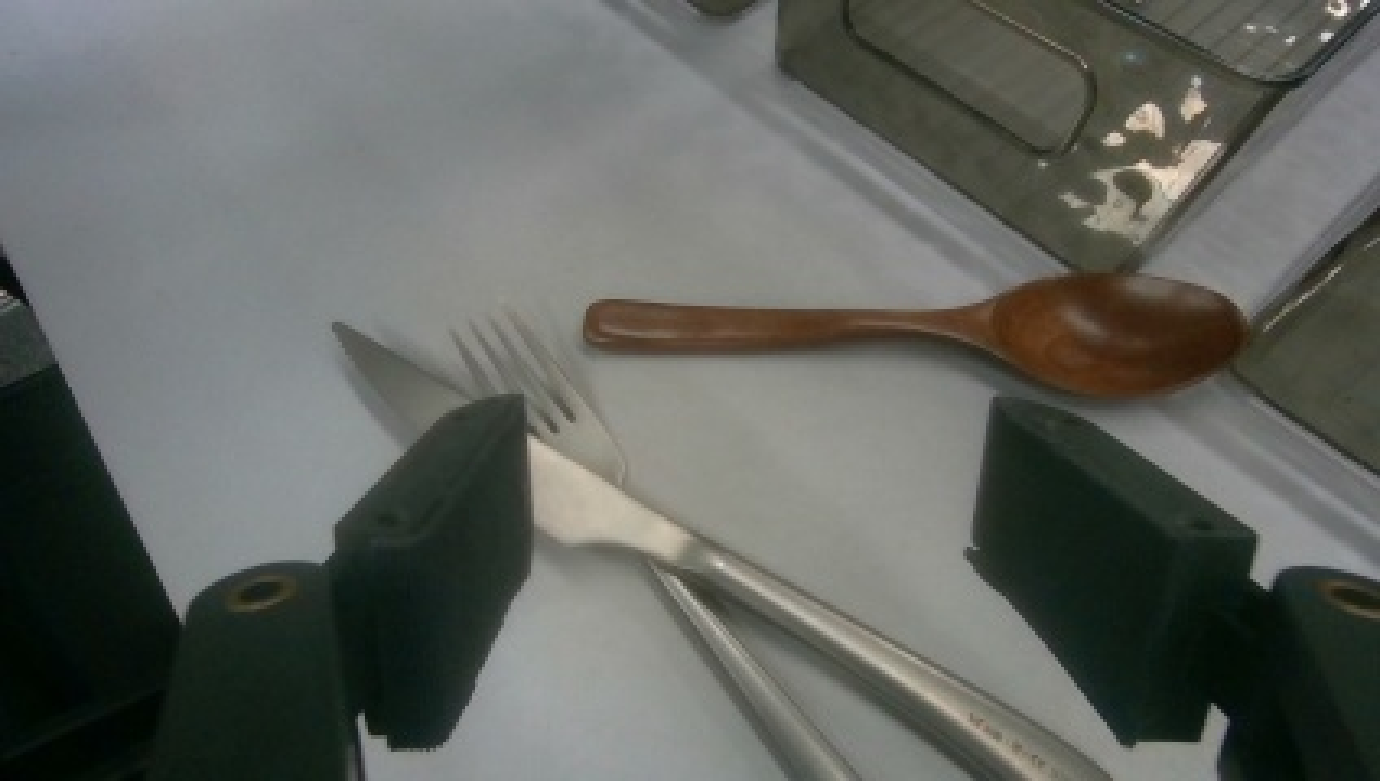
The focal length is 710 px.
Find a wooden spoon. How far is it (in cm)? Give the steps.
Pixel: (929, 327)
Edge pixels: (584, 336), (1244, 336)
Size in pixels = 1244 - 584 = 660 px
Real size ≈ 18.1 cm
Depth = focal length * real size / size in pixels = 710 * 18.1 / 660 = 19.5 cm
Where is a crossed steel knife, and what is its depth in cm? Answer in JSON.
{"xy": [652, 522], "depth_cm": 17.9}
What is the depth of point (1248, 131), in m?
0.162
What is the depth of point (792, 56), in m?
0.260
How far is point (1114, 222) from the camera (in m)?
0.198
